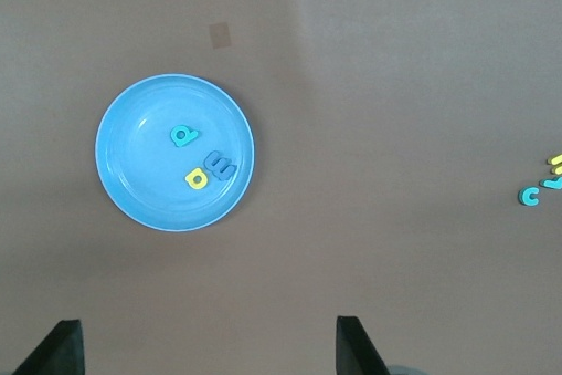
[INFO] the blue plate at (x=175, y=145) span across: 19.7 cm.
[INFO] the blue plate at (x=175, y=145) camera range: 55.3 cm.
